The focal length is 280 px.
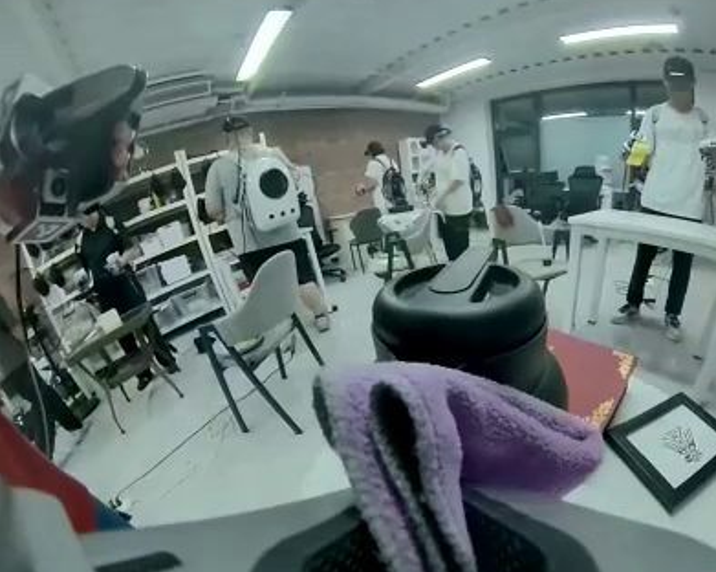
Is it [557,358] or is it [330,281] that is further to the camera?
[330,281]

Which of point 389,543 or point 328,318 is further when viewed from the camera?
point 328,318

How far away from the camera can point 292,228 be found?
6.755 feet

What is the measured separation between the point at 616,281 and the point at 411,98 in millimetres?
4774

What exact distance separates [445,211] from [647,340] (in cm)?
219.7

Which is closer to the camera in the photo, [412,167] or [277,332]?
[277,332]

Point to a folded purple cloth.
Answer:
[449,437]

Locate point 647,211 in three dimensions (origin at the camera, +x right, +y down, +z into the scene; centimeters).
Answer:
(161.9, -55.1, 107.0)

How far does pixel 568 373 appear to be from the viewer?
0.254 meters

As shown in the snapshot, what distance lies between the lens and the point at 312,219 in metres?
3.860

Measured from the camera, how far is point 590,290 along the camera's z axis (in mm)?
1832

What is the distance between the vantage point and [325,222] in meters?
4.569

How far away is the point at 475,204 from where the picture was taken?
2.843 metres

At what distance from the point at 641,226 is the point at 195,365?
3.209 m

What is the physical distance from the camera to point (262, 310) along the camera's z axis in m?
1.152

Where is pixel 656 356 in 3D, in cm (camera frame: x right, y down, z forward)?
(165.2, 31.8, 93.5)

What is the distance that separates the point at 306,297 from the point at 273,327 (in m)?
0.970

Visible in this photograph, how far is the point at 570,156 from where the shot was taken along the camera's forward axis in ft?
12.183
